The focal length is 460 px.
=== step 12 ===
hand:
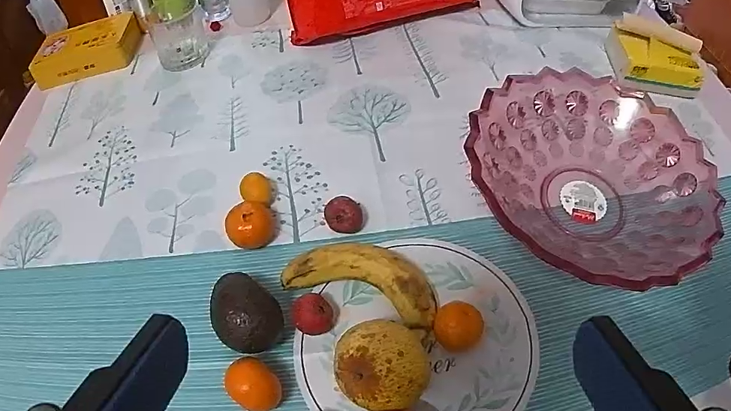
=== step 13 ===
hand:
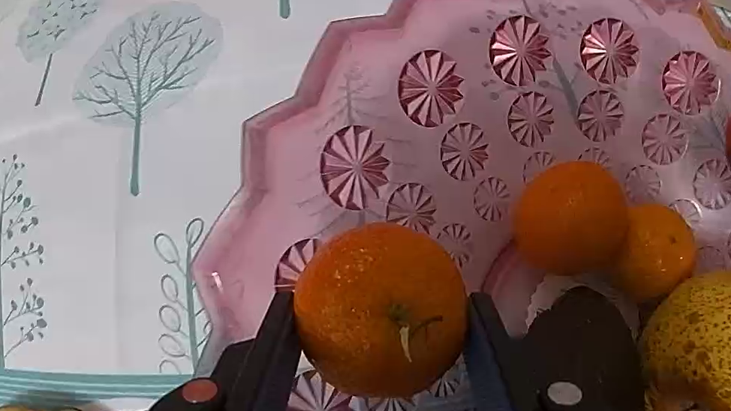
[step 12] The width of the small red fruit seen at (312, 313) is 38 millimetres.
